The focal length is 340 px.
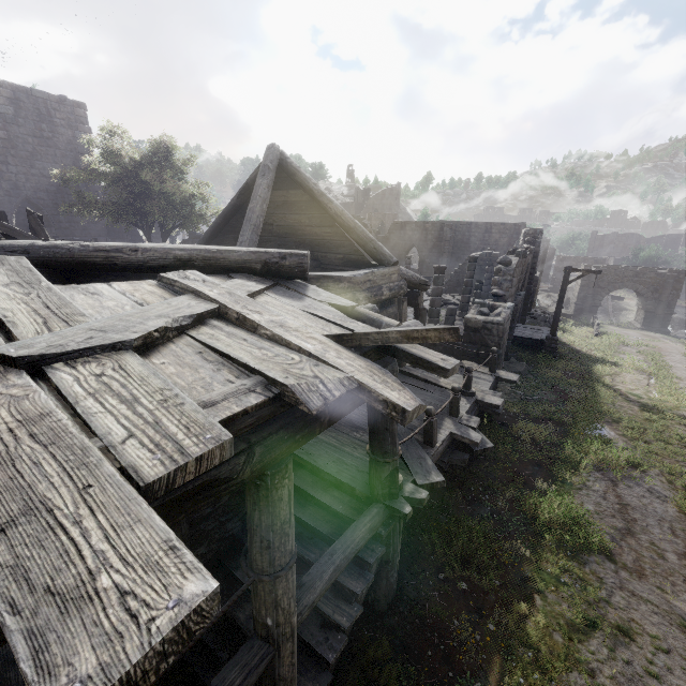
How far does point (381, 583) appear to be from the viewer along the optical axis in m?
5.43

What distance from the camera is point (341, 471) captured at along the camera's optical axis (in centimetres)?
573

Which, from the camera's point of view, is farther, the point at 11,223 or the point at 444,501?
the point at 11,223

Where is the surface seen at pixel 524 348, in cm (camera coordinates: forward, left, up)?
(1919, -1016, -33)

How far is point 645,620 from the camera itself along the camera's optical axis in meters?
5.55

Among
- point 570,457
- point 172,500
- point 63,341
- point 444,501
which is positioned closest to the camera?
point 172,500

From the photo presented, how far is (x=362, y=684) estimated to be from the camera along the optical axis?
4.49 m

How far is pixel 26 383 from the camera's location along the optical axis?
1.89m

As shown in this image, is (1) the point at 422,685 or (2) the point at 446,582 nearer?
(1) the point at 422,685

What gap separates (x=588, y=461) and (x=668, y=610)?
12.4ft

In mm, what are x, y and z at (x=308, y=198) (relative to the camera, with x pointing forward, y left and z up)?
(10180, 1034, 4279)

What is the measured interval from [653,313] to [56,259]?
42.6 meters

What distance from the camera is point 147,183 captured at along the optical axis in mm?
17594

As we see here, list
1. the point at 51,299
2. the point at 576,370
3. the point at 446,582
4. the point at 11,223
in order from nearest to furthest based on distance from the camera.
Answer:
the point at 51,299 < the point at 446,582 < the point at 576,370 < the point at 11,223

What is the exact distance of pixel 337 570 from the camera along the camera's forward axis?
408 cm

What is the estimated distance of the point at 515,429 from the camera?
10.9 meters

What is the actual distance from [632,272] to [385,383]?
39.9 metres

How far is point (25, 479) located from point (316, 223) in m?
9.69

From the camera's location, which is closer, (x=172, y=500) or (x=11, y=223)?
(x=172, y=500)

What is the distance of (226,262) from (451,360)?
343 centimetres

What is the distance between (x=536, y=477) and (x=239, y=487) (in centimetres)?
905

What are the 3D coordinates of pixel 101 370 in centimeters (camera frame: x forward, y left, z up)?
(211, 149, -17)

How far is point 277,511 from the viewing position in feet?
9.78
